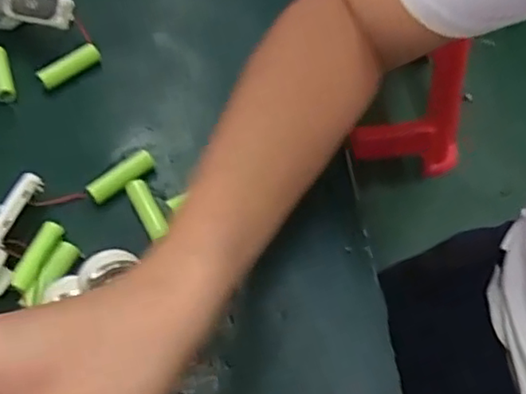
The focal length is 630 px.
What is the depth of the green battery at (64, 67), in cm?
50.0
